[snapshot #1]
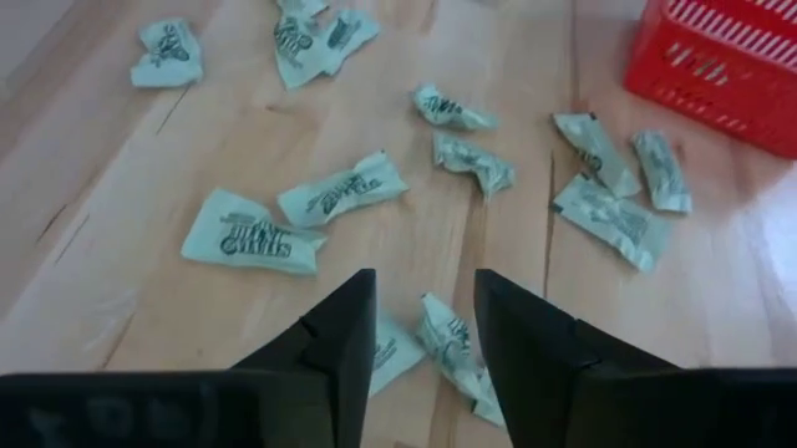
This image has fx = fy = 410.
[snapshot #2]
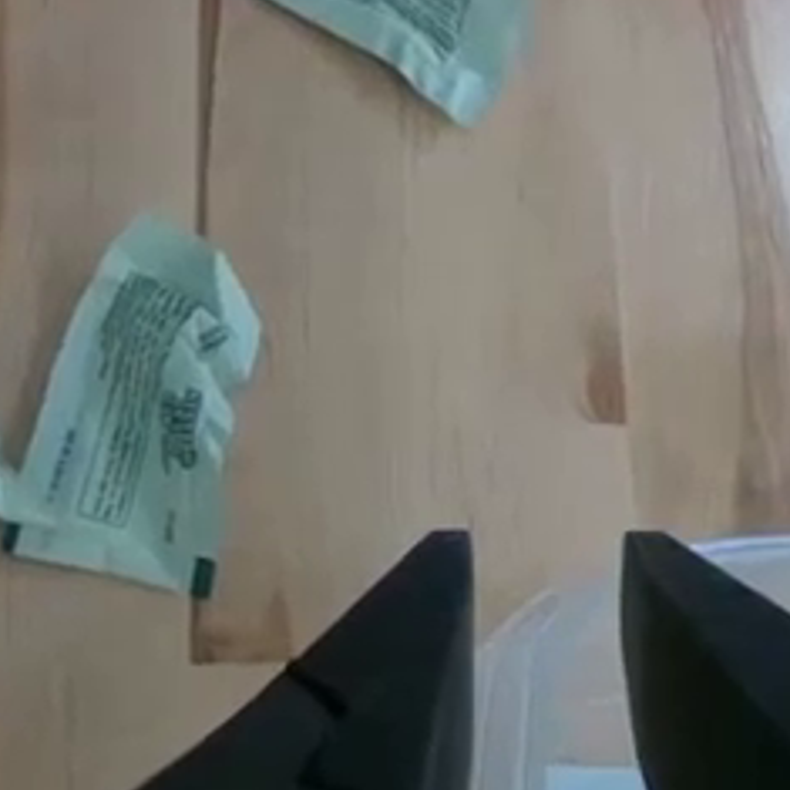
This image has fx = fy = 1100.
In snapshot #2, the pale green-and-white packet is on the left.
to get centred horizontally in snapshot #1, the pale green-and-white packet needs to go left.
